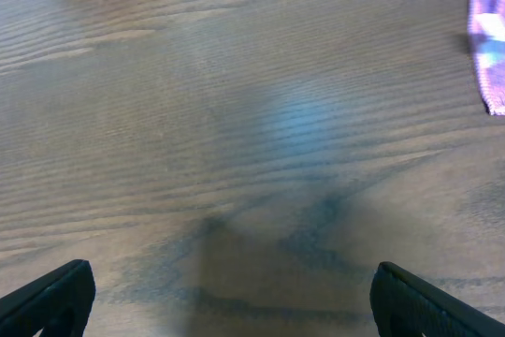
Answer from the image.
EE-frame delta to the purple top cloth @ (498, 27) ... 19.1cm right / 6.8cm up / 16.6cm forward.
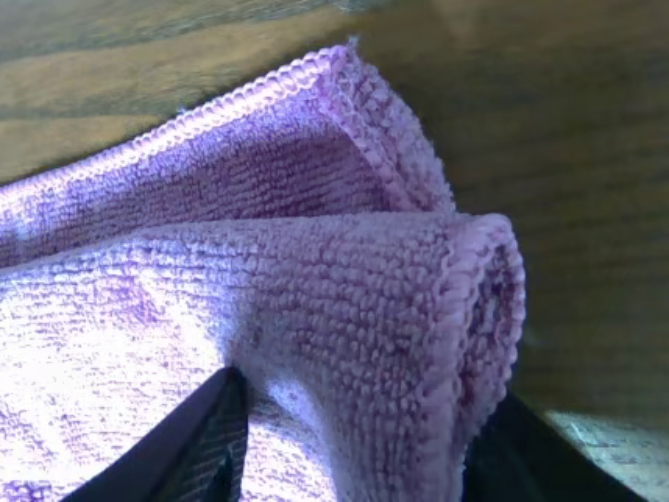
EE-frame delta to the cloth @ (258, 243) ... 1.4cm left / 3.3cm up / 0.2cm forward.
